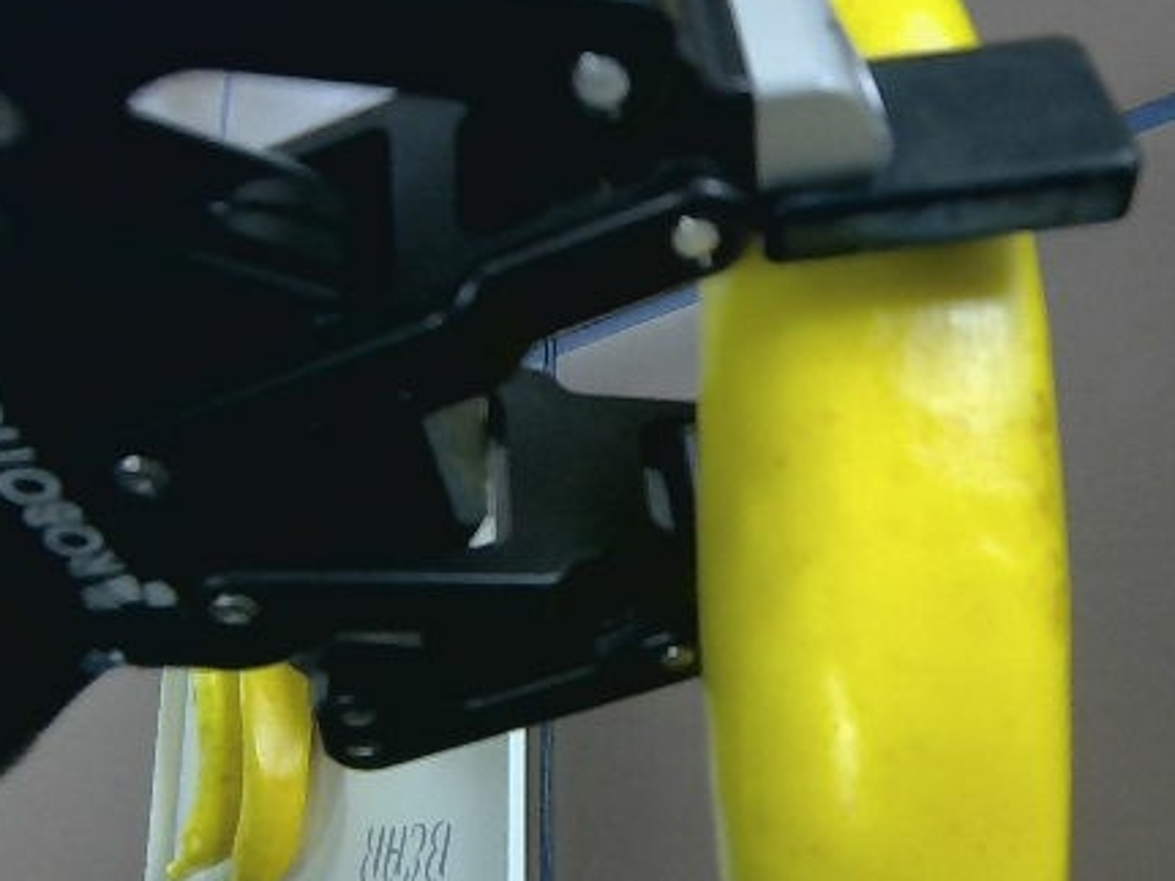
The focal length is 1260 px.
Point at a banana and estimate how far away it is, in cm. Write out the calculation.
Pixel: (881, 544)
Endpoints: (705, 649), (1068, 644)
Size in pixels = sqrt((1068 - 705)^2 + (649 - 644)^2) = 363 px
Real size: about 3.6 cm
Depth = focal length * real size / size in pixels = 1260 * 3.6 / 363 = 12.5 cm
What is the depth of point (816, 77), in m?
0.116
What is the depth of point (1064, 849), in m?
0.125
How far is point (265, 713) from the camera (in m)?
0.709
